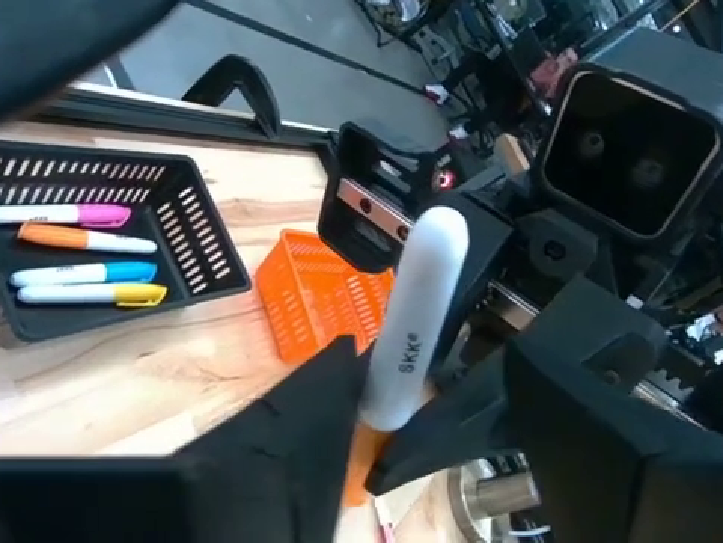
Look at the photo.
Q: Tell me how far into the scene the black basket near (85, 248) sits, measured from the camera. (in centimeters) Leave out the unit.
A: 32.8
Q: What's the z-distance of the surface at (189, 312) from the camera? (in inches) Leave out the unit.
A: 14.8
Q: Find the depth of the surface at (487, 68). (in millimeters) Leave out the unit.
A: 3577
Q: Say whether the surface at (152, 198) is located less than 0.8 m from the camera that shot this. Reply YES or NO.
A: YES
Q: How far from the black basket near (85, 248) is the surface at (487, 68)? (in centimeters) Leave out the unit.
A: 374.4
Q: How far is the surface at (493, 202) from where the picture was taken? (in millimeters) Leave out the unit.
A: 164
